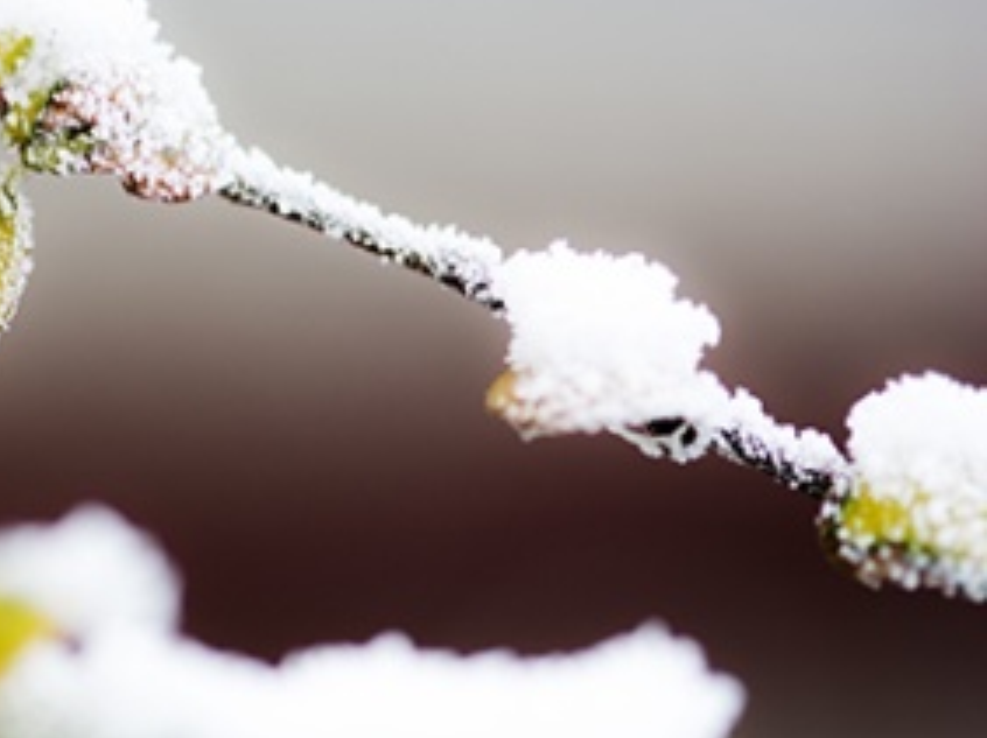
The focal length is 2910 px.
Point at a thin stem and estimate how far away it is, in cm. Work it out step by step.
Location: (481, 288)
Endpoints: (236, 155), (838, 491)
Apparent size = sqrt((838 - 236)^2 + (491 - 155)^2) = 689 px
Real size: about 4.8 cm
Distance = focal length * real size / apparent size = 2910 * 4.8 / 689 = 20.3 cm
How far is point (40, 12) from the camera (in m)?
0.204
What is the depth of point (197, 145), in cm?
20.2
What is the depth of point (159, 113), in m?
0.203
